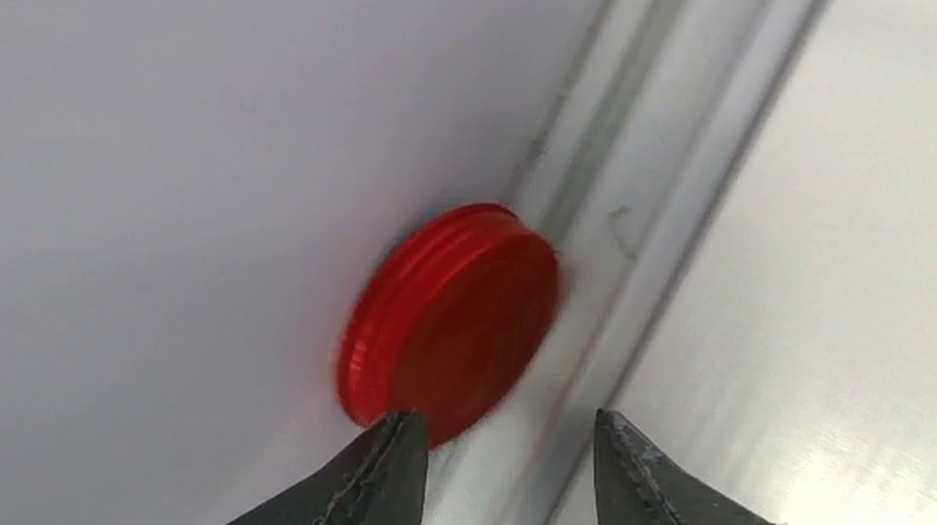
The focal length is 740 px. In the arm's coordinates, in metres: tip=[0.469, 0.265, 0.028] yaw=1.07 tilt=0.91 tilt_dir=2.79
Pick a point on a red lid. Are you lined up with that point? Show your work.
Red lid: at (453, 317)
Where the gripper would land if lowered vertically: (526, 419)
Gap right in the picture ≈ -0.013 m
Gap up in the picture ≈ 0.022 m
Picture right, in the arm's axes = (cos(yaw), sin(yaw)) = (cos(1.07), sin(1.07)) = (0.480, 0.877)
Picture up, in the arm's axes = (-sin(yaw), cos(yaw)) = (-0.877, 0.480)
Move = gap right · picture right + gap up · picture up = -0.013 · (0.480, 0.877) + 0.022 · (-0.877, 0.480) = (-0.026, -0.001) m
New position = tip + move = (0.469, 0.265) + (-0.026, -0.001) = (0.443, 0.264) m
Distance to move = √((-0.026)² + (-0.001)²) = 0.026 m
Lined up (within 0.02 m)? 0.026 ≥ 0.02, so no
